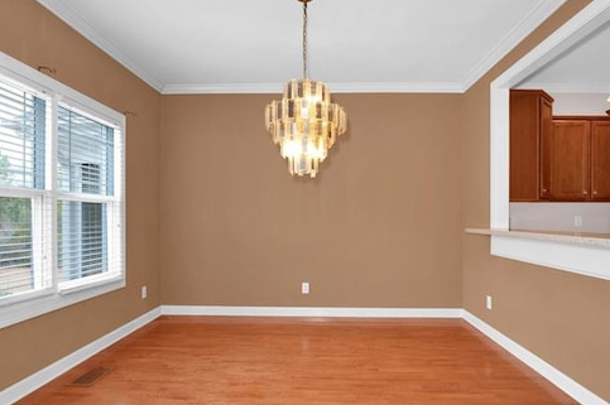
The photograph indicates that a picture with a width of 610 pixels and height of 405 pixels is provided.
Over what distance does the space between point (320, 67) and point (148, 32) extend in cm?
171

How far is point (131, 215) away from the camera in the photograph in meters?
4.20

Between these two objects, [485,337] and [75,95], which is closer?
[75,95]

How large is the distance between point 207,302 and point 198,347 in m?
1.18

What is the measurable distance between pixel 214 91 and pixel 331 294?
289cm

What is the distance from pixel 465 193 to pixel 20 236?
437 cm

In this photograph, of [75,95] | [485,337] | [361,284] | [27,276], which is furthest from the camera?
[361,284]

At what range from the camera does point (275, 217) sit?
4.82 metres

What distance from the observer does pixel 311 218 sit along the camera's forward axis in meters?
4.80

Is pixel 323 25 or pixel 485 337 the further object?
pixel 485 337

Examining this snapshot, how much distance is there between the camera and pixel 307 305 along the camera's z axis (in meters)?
4.76

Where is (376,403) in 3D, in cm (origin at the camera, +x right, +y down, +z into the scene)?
(48, 134, 255)

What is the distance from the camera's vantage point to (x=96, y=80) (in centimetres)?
357

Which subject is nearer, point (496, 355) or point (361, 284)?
point (496, 355)

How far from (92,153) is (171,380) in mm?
2126

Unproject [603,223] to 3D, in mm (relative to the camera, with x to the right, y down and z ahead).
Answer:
(3678, 269, 4796)

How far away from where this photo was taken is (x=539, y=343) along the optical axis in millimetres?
3088

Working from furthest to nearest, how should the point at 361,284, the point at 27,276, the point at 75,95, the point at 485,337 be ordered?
the point at 361,284
the point at 485,337
the point at 75,95
the point at 27,276

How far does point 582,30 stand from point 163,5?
301 cm

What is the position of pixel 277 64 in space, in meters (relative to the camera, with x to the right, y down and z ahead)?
(-0.29, -1.46, 4.20)

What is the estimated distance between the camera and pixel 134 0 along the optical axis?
2976mm

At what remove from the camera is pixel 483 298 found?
4160mm

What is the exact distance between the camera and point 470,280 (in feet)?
14.7
